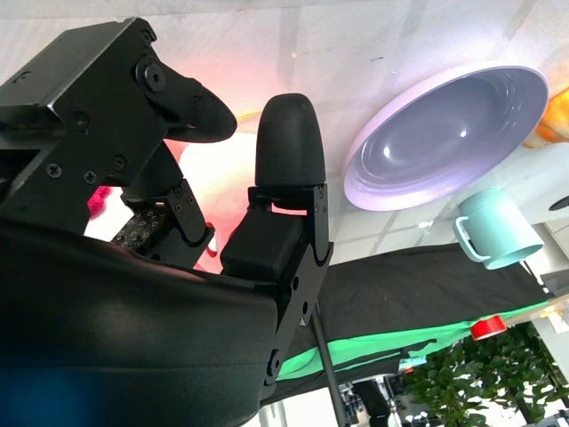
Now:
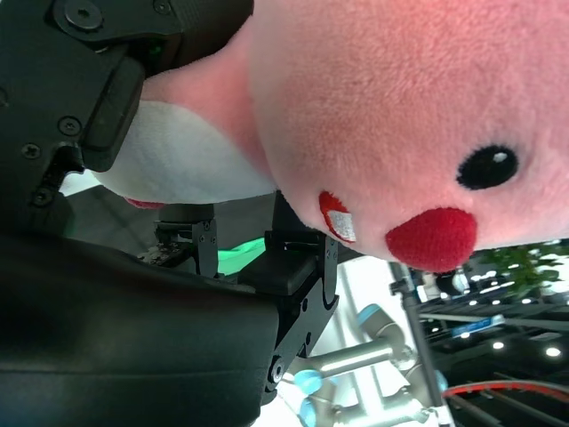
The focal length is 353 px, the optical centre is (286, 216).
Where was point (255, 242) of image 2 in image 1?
hidden
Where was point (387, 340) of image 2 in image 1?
out of view
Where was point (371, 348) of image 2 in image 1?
out of view
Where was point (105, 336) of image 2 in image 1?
on the gripper
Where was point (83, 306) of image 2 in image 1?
on the gripper
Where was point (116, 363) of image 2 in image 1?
on the gripper
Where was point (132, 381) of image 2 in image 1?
on the gripper
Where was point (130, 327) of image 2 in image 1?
on the gripper
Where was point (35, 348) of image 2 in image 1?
on the gripper
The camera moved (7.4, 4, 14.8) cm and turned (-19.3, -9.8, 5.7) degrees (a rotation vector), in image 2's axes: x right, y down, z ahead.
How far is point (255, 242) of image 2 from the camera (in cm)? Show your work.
In image 1: hidden, so can't triangulate
Depth by eye ≈ 81.4 cm
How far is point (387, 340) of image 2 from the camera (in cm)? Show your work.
In image 1: out of view, so can't triangulate
Depth by eye ≈ 116.6 cm
